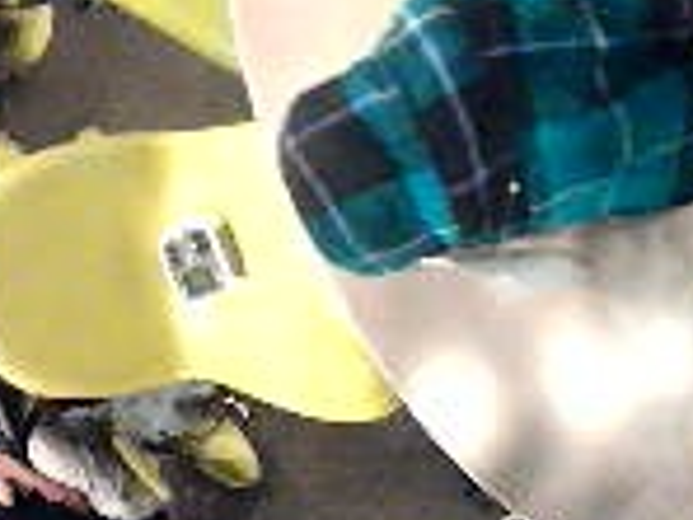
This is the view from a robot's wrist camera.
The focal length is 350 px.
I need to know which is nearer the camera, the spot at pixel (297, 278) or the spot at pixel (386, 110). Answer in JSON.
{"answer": "spot at pixel (386, 110)"}
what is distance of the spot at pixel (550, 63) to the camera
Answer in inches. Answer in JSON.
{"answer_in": 2.8}
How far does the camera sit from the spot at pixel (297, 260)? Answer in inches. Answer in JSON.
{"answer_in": 21.8}
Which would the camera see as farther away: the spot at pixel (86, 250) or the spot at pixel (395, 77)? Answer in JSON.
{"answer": "spot at pixel (86, 250)"}
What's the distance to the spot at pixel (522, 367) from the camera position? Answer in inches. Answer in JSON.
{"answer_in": 5.8}
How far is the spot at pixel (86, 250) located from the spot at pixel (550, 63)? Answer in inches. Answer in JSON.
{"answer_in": 26.3}
